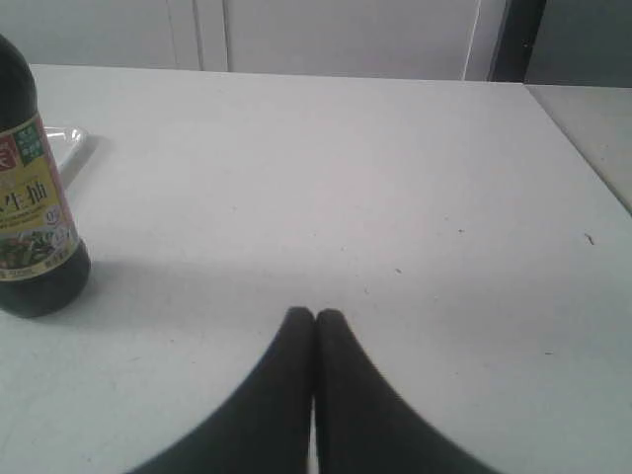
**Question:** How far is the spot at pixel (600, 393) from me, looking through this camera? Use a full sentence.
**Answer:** The spot at pixel (600, 393) is at a depth of 29.1cm.

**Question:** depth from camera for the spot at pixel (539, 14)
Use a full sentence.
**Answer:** The spot at pixel (539, 14) sits 100.2cm from the camera.

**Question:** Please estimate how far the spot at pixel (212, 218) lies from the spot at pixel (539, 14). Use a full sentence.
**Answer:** The distance from the spot at pixel (212, 218) to the spot at pixel (539, 14) is 90.0cm.

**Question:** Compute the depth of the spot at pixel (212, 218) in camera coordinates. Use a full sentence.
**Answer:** The camera is separated from the spot at pixel (212, 218) by 41.9cm.

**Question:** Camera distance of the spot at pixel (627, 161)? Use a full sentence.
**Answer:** In this image, the depth of the spot at pixel (627, 161) is roughly 52.6cm.

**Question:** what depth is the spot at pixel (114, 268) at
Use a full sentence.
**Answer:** The distance between the lens and the spot at pixel (114, 268) is 36.8cm.

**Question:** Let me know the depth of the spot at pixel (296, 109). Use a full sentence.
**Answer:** The spot at pixel (296, 109) lies at roughly 60.4cm from the camera.

